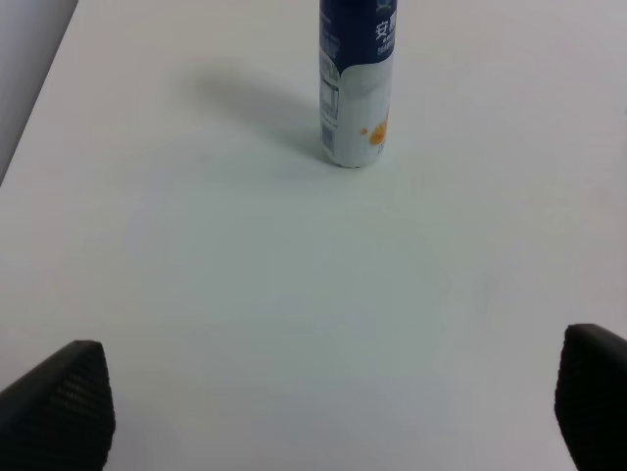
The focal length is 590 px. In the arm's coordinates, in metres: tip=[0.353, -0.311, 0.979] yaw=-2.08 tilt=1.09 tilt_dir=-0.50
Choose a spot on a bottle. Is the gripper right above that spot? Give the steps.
Bottle: at (355, 90)
Where the gripper would land: below the picture
Gap right in the picture ≈ 0.020 m
Gap up in the picture ≈ 0.235 m
Picture right, in the arm's axes = (cos(yaw), sin(yaw)) = (cos(-2.08), sin(-2.08)) = (-0.487, -0.873)
Picture up, in the arm's axes = (-sin(yaw), cos(yaw)) = (0.873, -0.487)
Move = gap right × picture right + gap up × picture up = 0.020 × (-0.487, -0.873) + 0.235 × (0.873, -0.487) = (0.195, -0.132) m
Target = tip + move = (0.353, -0.311) + (0.195, -0.132) = (0.548, -0.443) m
Length of the move = √(0.195² + (-0.132)²) = 0.235 m
Lined up (within 0.02 m)? 0.235 ≥ 0.02, so no
